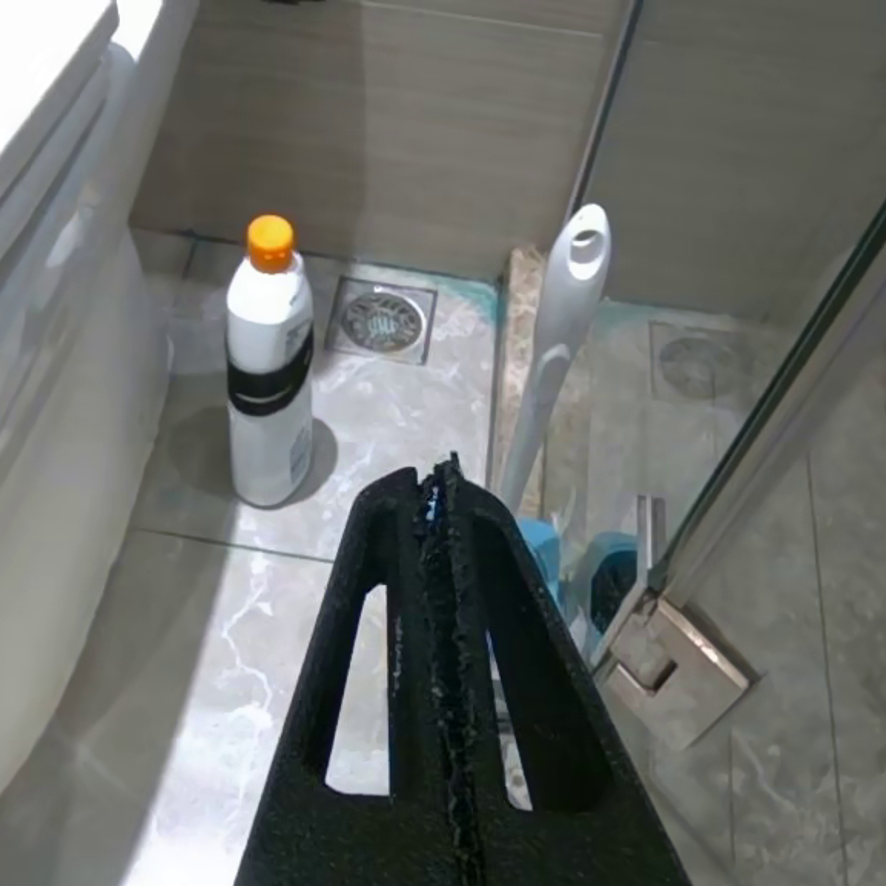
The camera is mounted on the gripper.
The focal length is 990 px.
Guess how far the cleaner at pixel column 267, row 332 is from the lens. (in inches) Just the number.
26.6
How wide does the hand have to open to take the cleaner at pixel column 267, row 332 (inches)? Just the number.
2.4
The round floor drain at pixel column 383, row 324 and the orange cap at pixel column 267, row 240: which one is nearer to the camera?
orange cap
